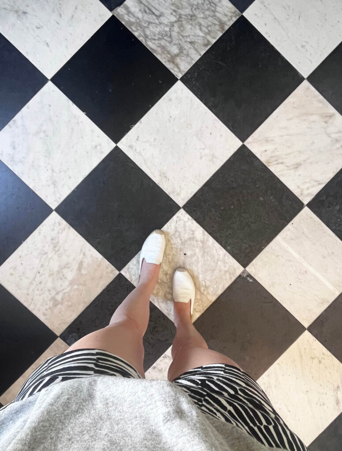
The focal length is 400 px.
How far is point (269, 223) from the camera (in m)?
1.795
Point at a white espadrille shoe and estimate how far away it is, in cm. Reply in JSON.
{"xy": [184, 287], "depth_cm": 174.8}
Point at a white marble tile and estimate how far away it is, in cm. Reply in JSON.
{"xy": [179, 143], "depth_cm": 179.0}
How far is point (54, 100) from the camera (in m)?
1.791
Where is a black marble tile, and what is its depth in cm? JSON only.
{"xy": [114, 79], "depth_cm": 179.3}
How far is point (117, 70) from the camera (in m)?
1.793
